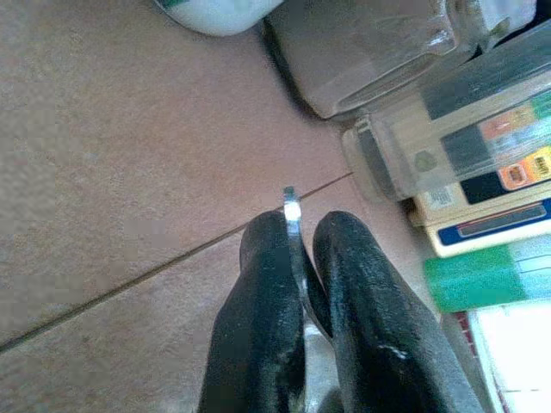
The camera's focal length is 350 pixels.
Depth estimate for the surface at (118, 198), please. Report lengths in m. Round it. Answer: 0.12 meters.
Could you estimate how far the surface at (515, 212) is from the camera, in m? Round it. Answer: 0.31 meters.
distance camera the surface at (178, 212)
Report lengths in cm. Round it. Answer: 13 centimeters.
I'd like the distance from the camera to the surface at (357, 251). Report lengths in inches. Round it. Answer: 3 inches.
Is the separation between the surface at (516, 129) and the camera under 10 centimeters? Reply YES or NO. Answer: NO.
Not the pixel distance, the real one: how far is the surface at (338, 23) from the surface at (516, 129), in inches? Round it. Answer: 7 inches.
